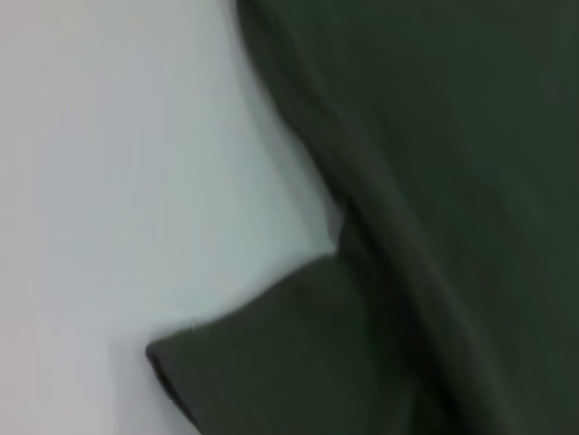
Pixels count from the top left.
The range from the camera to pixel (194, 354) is 242 mm.
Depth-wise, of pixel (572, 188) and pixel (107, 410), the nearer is pixel (107, 410).
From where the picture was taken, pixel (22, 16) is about 285 mm away.
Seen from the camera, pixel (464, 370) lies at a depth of 274 mm.
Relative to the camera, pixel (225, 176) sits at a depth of 283 mm.
